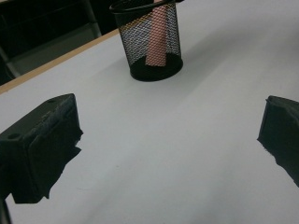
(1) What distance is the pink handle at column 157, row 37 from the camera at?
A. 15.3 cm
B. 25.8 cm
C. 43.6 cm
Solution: B
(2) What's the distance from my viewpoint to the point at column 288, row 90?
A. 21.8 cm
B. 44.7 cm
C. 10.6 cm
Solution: A
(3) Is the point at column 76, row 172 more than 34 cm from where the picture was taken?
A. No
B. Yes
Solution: A
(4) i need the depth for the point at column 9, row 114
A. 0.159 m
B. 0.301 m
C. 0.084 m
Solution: B
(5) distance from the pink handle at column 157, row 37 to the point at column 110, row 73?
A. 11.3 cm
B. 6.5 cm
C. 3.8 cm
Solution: A
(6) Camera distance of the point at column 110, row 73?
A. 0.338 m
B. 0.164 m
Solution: A
